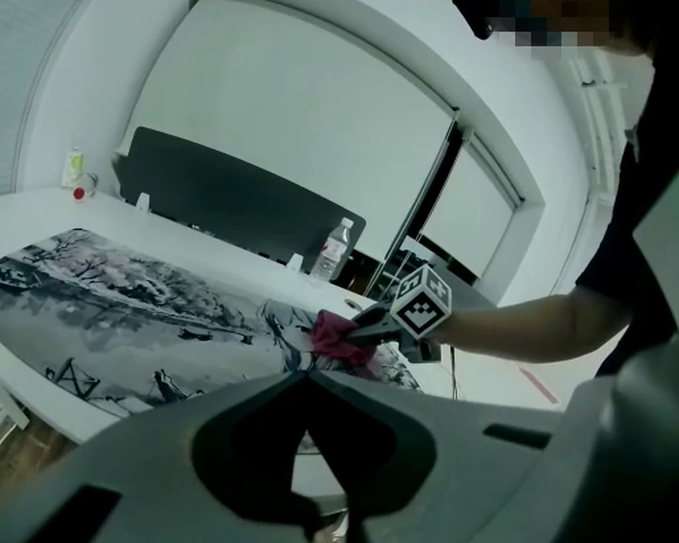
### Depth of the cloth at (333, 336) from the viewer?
14.2 inches

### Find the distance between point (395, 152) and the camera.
31.4 inches

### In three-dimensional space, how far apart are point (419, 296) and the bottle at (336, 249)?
13.3 inches

